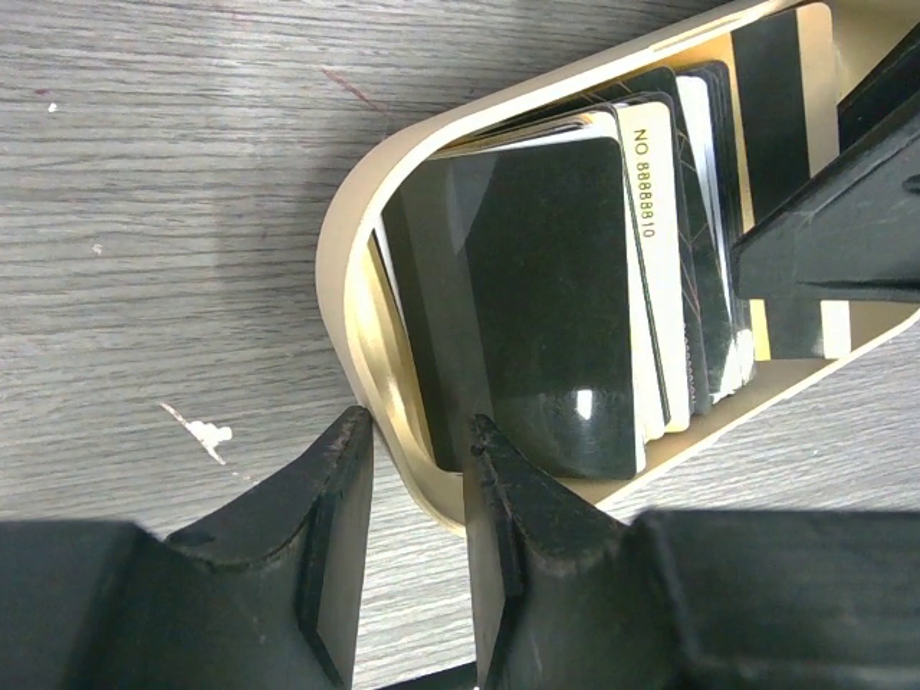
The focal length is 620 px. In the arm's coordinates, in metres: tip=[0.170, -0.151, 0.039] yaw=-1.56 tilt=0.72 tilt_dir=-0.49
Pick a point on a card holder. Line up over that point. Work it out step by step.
Card holder: pixel (377, 388)
Spot straight below the gripper: (412, 420)
Offset right in the picture ≈ -0.011 m
Offset up in the picture ≈ 0.013 m
Picture right, in the arm's axes = (cos(yaw), sin(yaw)) = (cos(-1.56), sin(-1.56)) = (0.011, -1.000)
Picture up, in the arm's axes = (-sin(yaw), cos(yaw)) = (1.000, 0.011)
Move = offset right × picture right + offset up × picture up = -0.011 × (0.011, -1.000) + 0.013 × (1.000, 0.011) = (0.013, 0.011) m
New position = tip + move = (0.170, -0.151) + (0.013, 0.011) = (0.183, -0.140) m
Distance to move = √(0.013² + 0.011²) = 0.017 m
Lined up before the move (within 0.02 m)? 0.017 < 0.02, so yes
